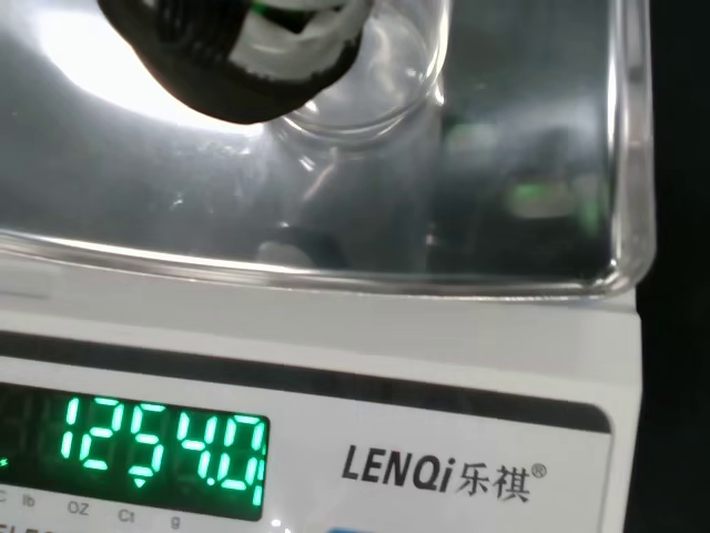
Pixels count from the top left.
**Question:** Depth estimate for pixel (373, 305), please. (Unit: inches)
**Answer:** Roughly 6.5 inches.

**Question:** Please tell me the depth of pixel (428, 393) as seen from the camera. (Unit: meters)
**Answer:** Roughly 0.160 meters.

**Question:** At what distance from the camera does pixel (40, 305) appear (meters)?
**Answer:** Roughly 0.173 meters.

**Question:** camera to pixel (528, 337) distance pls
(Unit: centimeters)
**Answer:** Roughly 15.9 centimeters.

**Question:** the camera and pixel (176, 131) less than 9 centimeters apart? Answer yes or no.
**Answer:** No.

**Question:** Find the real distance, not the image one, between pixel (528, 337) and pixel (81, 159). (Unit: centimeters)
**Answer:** Roughly 12.4 centimeters.

